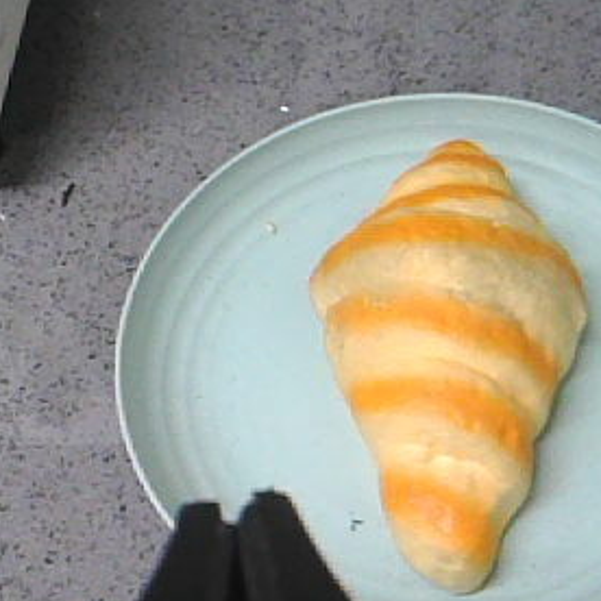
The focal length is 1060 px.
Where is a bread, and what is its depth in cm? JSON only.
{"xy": [449, 301], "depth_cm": 30.8}
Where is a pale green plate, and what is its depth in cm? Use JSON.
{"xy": [231, 408], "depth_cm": 35.0}
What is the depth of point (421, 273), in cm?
31.3
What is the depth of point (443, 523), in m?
0.292
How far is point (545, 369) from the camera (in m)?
0.310
